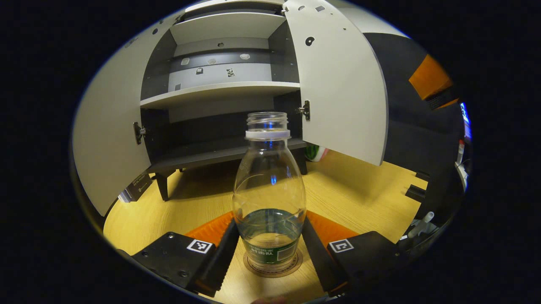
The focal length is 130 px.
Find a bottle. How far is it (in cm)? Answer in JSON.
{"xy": [269, 196], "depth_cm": 9.0}
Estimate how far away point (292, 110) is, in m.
0.432
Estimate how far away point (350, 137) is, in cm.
24.4
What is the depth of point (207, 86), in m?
0.258
